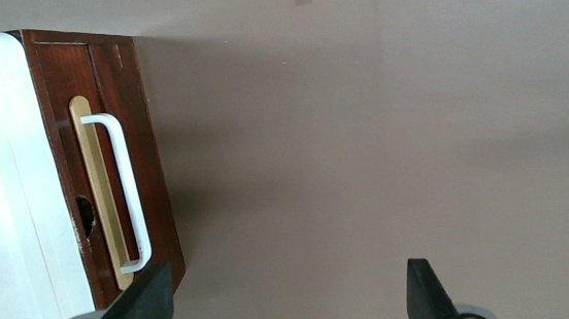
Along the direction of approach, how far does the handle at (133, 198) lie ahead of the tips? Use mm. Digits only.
250

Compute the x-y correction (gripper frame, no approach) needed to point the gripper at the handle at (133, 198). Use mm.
180 to the left, 73 down

